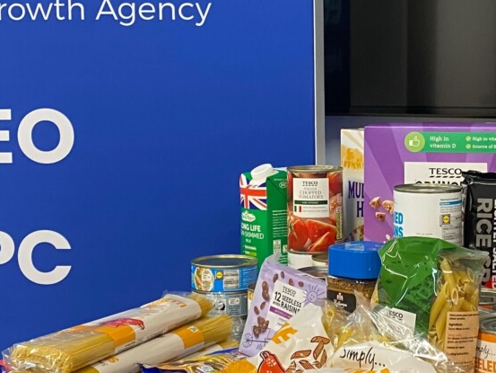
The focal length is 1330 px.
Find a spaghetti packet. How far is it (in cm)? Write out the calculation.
Pixel: (106, 334)
Opposite edges: (9, 366), (211, 301)
Apparent span = √((211 - 9)² + (366 - 301)²) = 212 px
True span ≈ 17.6 cm
Depth = focal length · true span / apparent span = 1330 · 17.6 / 212 = 110.4 cm
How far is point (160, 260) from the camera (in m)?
1.699
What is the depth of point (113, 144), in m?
1.700
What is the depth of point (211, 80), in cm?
168.1
